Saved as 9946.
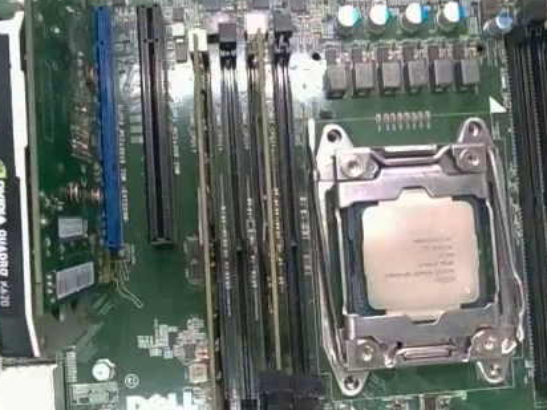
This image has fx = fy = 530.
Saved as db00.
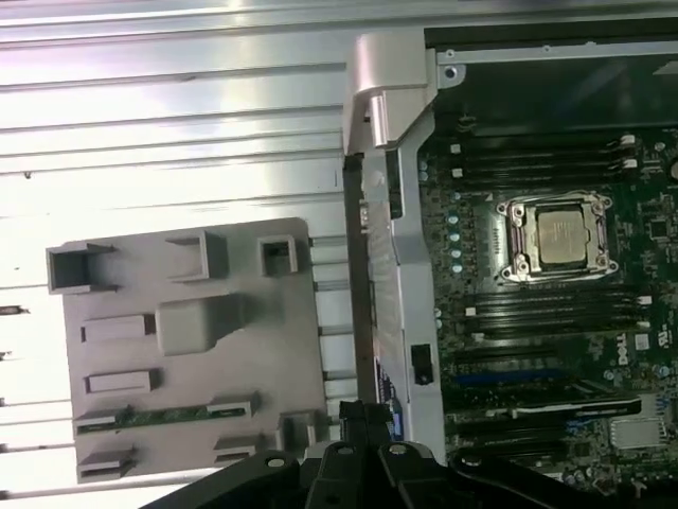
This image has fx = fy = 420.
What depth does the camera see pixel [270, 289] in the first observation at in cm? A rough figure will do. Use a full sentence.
Relative to the camera, pixel [270, 289] in the first observation sits at a depth of 20 centimeters.

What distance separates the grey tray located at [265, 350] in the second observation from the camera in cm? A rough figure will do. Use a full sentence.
The grey tray located at [265, 350] in the second observation is at a depth of 36 centimeters.

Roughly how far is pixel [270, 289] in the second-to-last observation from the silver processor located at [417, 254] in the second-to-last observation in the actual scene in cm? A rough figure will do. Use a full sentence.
distance from pixel [270, 289] in the second-to-last observation to the silver processor located at [417, 254] in the second-to-last observation is roughly 6 centimeters

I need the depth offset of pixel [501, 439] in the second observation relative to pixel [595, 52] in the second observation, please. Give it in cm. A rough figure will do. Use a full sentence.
The camera's distance to pixel [501, 439] in the second observation is greater than its distance to pixel [595, 52] in the second observation by 14 centimeters.

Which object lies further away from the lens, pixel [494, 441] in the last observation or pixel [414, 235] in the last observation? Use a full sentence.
Of pixel [494, 441] in the last observation and pixel [414, 235] in the last observation, the more distant from the viewpoint is pixel [494, 441] in the last observation.

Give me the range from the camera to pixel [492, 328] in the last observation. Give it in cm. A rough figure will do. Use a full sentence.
The photo places pixel [492, 328] in the last observation at a depth of 35 centimeters.

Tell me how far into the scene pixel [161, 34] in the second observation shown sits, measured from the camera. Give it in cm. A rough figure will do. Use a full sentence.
The estimated depth of pixel [161, 34] in the second observation shown from the camera is 38 centimeters.

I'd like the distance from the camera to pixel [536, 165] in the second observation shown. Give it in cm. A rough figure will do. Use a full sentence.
The distance from the camera to pixel [536, 165] in the second observation shown is 36 centimeters.

